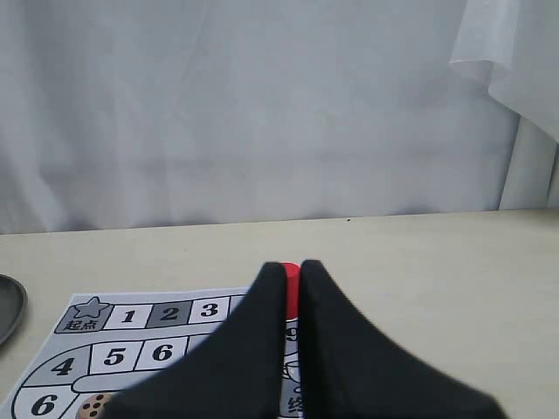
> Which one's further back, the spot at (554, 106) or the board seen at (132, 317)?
The spot at (554, 106).
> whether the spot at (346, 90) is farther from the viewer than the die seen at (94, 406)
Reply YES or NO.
YES.
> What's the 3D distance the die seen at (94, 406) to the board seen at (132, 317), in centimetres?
12.6cm.
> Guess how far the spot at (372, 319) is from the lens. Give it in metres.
0.482m.
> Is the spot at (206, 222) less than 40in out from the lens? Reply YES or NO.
YES.
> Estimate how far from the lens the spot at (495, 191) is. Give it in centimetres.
74.8cm.
